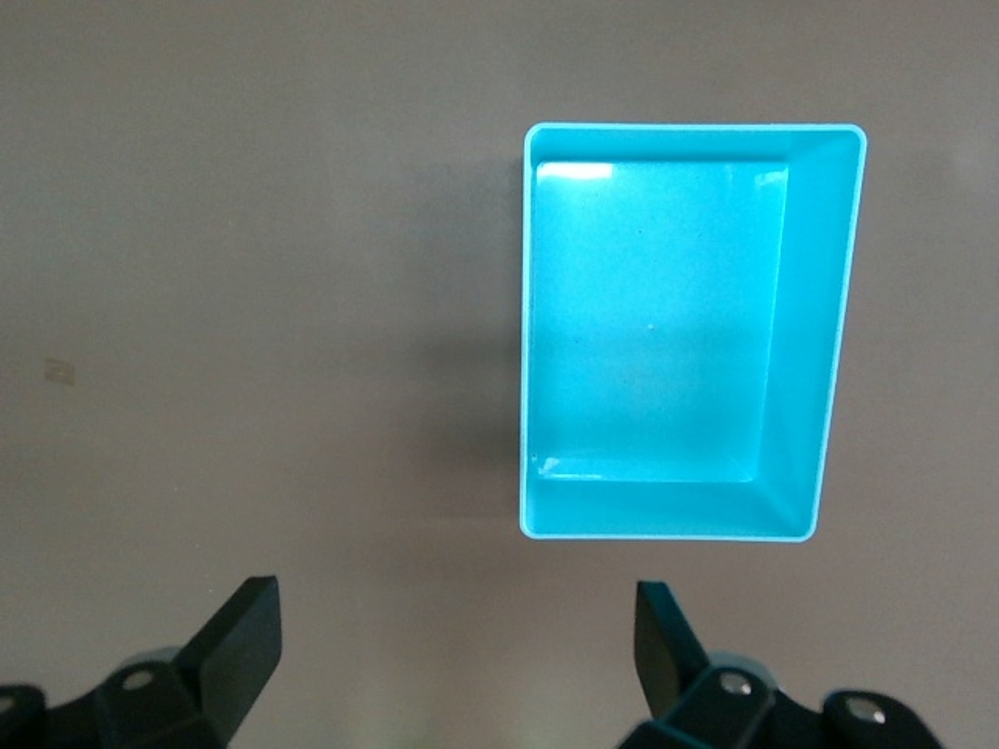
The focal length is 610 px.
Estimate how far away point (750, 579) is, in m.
0.605
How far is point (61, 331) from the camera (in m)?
0.569
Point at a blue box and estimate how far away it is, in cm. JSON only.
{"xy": [689, 248], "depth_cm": 53.2}
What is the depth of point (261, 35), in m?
0.505
